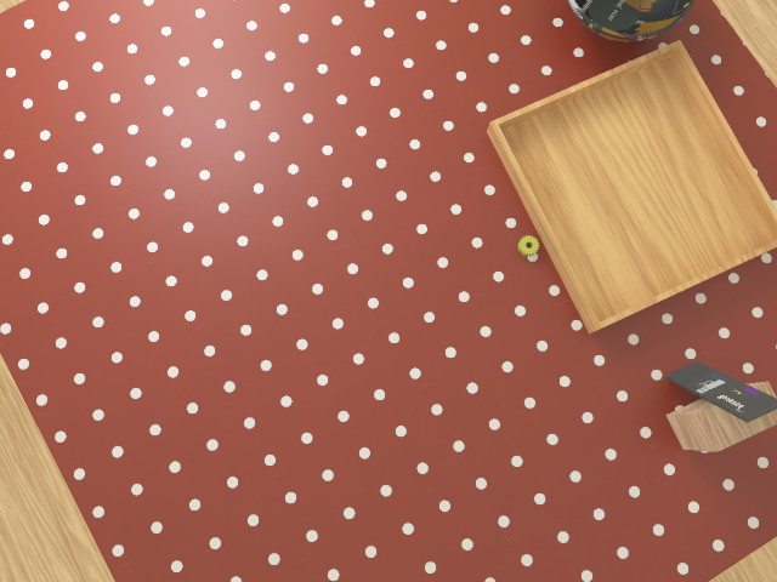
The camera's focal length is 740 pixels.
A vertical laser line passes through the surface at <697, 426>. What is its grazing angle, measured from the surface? 1 degree
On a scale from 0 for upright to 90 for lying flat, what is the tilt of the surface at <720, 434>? 90 degrees
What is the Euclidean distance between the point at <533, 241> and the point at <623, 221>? 0.11 meters
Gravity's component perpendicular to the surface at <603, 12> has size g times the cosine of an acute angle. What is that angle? 0 degrees
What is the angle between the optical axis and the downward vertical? 10 degrees
